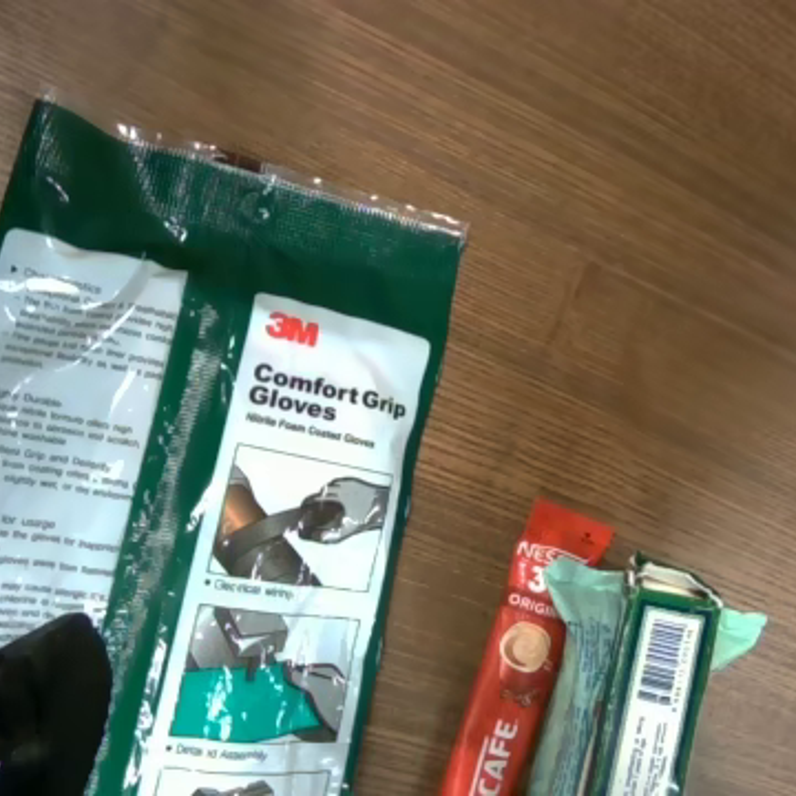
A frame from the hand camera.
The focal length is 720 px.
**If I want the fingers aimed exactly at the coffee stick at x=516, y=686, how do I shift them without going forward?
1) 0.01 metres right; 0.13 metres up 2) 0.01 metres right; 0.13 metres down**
2) 0.01 metres right; 0.13 metres down

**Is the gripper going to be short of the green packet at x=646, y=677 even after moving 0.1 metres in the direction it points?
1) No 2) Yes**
1) No

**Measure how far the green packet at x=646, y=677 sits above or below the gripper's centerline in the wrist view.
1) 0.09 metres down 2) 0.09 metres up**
1) 0.09 metres down

